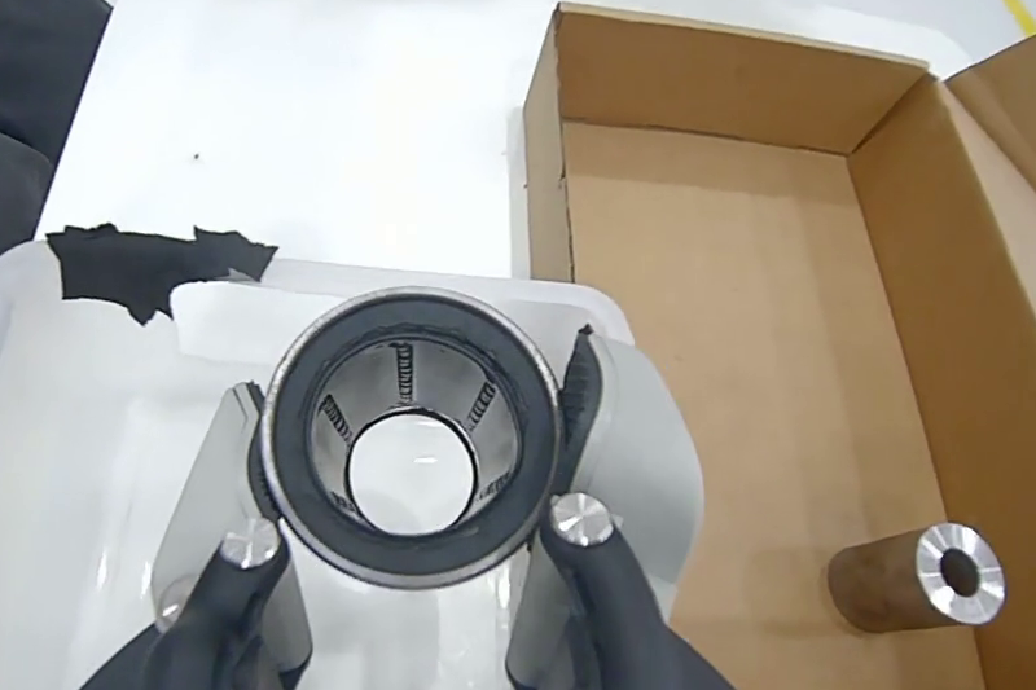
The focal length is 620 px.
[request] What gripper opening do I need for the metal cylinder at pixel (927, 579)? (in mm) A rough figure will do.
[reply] about 38 mm
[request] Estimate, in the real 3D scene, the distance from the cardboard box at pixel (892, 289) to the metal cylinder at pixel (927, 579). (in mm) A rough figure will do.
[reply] about 179 mm
